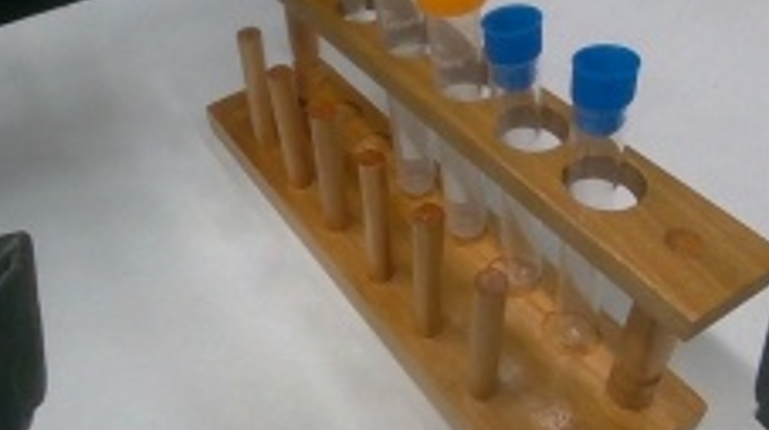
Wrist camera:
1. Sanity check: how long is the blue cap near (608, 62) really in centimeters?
2
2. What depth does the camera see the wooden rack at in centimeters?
23
